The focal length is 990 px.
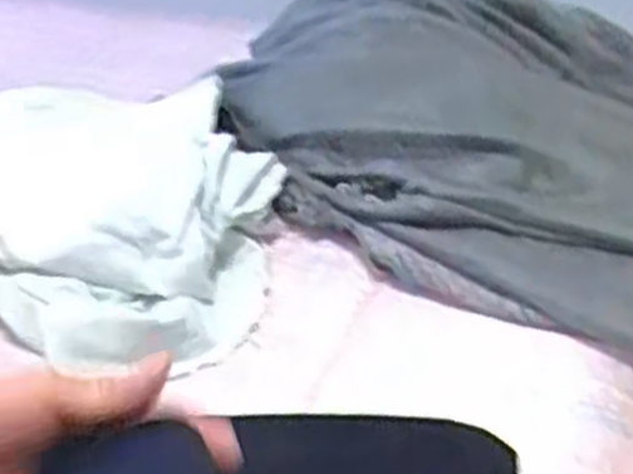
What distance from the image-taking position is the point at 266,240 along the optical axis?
0.778 m

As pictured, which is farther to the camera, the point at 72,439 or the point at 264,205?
the point at 264,205

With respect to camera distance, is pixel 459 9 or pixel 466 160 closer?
pixel 466 160

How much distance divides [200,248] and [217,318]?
0.177 feet

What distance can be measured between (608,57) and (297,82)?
26.8 cm

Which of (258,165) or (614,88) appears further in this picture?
(614,88)

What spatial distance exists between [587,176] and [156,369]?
461 mm

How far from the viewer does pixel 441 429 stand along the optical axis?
602mm

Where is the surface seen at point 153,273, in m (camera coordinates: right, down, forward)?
(-0.117, 0.026, 0.713)

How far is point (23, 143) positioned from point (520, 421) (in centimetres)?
45.3

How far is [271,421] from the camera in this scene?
2.011 ft

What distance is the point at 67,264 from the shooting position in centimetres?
70.2

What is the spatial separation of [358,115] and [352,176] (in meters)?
0.055

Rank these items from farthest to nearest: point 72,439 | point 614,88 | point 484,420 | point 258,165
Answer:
1. point 614,88
2. point 258,165
3. point 484,420
4. point 72,439

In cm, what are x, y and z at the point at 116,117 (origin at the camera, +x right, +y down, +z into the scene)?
(-16.6, -9.9, 82.9)

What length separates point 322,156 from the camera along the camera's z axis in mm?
809

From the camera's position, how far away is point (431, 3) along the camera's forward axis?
2.854 feet

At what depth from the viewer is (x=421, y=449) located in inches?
22.70

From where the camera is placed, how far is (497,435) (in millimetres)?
624

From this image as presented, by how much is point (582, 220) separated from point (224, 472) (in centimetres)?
40.8

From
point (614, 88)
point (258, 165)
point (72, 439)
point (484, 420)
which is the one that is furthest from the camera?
point (614, 88)

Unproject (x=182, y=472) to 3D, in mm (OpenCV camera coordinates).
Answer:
(-61, 107, 451)

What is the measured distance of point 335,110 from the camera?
82.0cm
